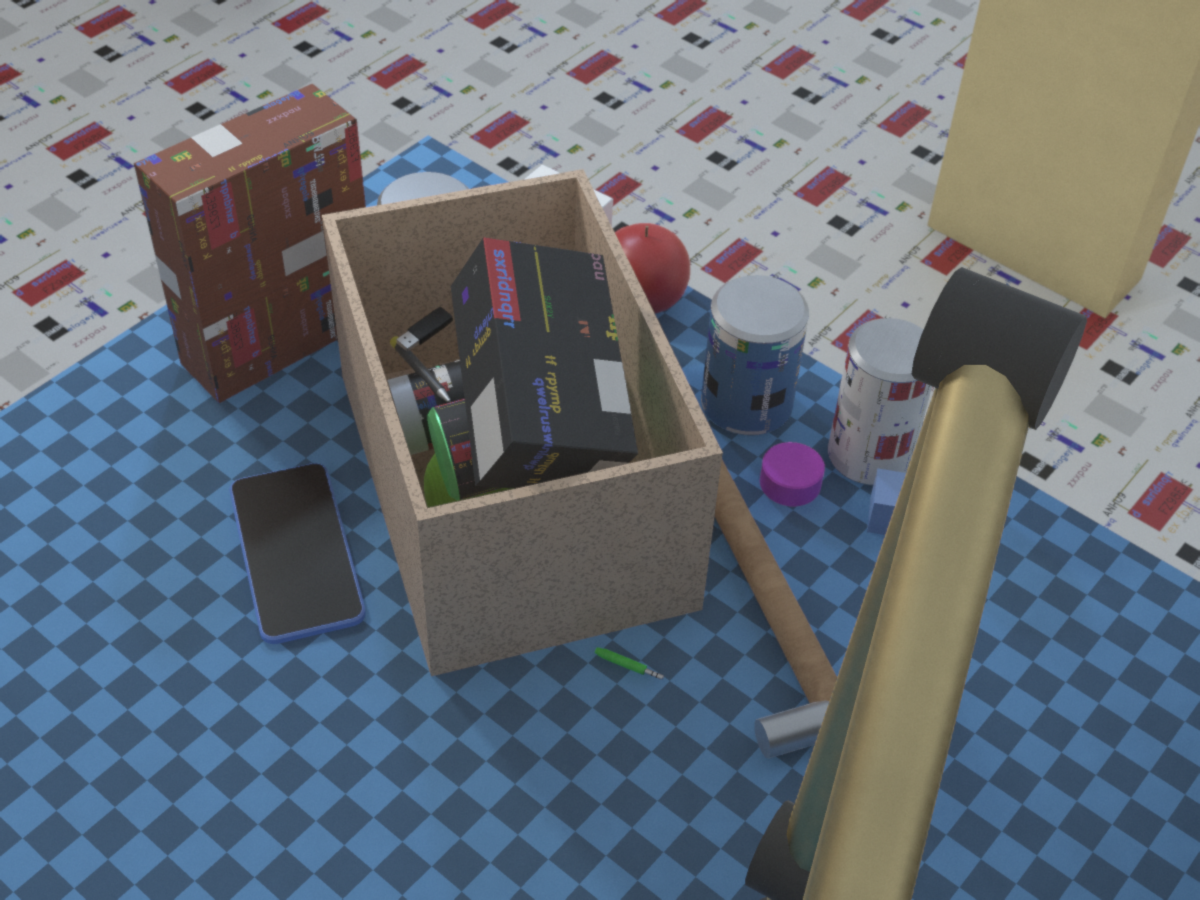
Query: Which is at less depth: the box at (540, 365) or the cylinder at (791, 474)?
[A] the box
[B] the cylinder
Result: [A]
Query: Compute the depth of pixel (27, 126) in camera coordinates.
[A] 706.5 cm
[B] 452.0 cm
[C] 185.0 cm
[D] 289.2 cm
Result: [D]
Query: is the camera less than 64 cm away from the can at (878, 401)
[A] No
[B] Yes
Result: [A]
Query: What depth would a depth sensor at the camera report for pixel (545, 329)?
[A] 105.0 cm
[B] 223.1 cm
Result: [A]
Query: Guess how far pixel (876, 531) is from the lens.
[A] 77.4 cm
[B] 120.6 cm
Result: [B]
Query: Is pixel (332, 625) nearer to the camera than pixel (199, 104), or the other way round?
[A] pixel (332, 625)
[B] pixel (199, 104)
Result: [A]
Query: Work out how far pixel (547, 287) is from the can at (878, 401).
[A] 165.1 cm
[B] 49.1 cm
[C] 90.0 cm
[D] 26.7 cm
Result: [D]
